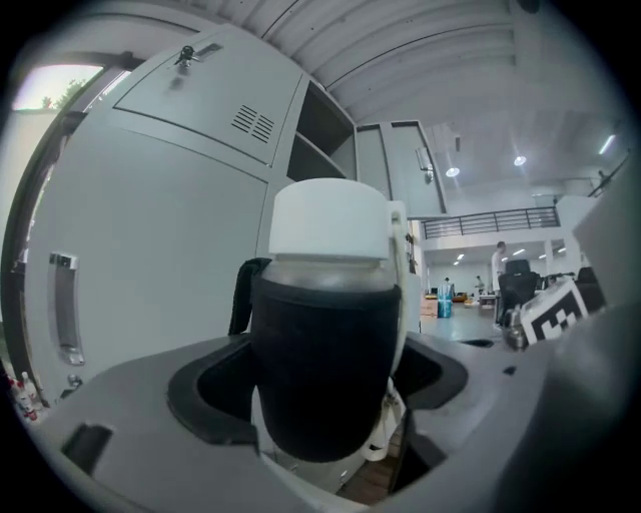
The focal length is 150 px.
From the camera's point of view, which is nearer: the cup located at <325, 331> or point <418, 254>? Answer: the cup located at <325, 331>
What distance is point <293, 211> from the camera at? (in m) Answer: 0.09 meters
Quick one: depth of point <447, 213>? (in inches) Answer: 13 inches
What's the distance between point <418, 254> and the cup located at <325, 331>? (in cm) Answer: 549 centimeters
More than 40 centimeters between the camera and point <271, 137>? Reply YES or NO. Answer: NO
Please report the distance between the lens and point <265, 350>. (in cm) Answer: 8 centimeters
